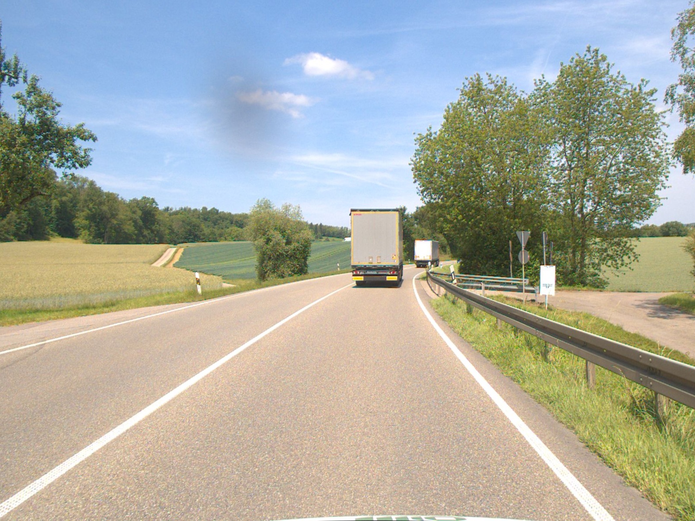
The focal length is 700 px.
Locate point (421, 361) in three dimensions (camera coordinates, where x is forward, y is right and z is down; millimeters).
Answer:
(10628, 1134, 1455)

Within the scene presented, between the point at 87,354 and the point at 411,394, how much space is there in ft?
19.5

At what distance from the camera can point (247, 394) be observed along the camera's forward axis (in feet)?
26.4

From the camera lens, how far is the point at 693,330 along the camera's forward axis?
994 inches

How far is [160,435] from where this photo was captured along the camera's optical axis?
20.3 feet

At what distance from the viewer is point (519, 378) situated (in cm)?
909

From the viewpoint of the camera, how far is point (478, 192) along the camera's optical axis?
152 feet

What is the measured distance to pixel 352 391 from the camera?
8263 millimetres

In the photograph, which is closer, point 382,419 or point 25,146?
point 382,419

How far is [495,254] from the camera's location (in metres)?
48.3

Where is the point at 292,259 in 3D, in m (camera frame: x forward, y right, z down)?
(76.46, -5.97, -0.05)

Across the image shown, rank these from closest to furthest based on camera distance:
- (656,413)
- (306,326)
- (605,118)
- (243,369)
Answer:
(656,413)
(243,369)
(306,326)
(605,118)

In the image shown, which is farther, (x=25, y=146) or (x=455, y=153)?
(x=455, y=153)

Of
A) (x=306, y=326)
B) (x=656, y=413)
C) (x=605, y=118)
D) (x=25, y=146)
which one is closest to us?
(x=656, y=413)

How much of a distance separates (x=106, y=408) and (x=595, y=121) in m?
44.2

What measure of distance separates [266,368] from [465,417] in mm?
3820

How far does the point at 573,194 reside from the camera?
146 ft

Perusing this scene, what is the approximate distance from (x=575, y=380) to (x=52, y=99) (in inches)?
927

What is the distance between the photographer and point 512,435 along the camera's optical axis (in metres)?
6.21

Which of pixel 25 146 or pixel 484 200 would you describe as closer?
pixel 25 146

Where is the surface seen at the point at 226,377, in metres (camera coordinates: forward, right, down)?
(9.20, -1.58, 1.45)

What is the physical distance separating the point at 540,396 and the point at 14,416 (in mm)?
5494

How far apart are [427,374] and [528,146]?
44.8m
